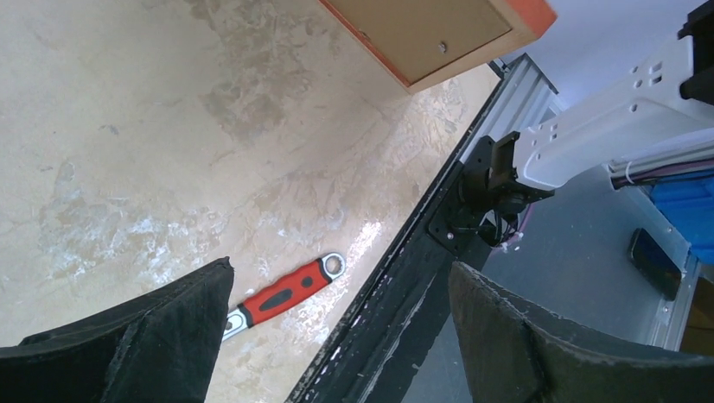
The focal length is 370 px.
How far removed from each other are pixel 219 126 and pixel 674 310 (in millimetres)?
894

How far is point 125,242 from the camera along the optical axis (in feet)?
1.255

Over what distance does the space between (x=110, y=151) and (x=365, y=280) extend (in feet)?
1.065

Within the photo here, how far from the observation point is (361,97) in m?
0.520

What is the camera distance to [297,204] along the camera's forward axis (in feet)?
1.510

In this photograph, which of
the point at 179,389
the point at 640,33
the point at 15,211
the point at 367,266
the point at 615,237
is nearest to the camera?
the point at 179,389

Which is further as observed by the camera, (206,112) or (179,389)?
(206,112)

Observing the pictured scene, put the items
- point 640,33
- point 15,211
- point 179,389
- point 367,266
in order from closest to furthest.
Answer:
1. point 179,389
2. point 15,211
3. point 367,266
4. point 640,33

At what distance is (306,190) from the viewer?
18.43 inches

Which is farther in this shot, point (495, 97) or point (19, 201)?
point (495, 97)

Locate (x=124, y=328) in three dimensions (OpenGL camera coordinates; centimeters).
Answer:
(-5.0, -2.7, -7.9)

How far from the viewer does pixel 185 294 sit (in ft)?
0.341

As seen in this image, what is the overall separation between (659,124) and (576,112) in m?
0.077

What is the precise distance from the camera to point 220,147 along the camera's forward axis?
0.435 m

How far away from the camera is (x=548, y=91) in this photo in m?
0.682

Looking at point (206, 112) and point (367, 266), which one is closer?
point (206, 112)

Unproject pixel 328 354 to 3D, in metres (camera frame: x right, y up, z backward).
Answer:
(-0.034, -0.185, -0.446)

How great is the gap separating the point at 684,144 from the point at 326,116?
0.606 meters

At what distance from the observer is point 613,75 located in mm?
605

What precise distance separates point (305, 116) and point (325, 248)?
171 mm

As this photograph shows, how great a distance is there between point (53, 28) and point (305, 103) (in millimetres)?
273

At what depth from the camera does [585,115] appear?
329mm

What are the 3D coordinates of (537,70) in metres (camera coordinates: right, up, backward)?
(0.333, 0.243, -0.681)
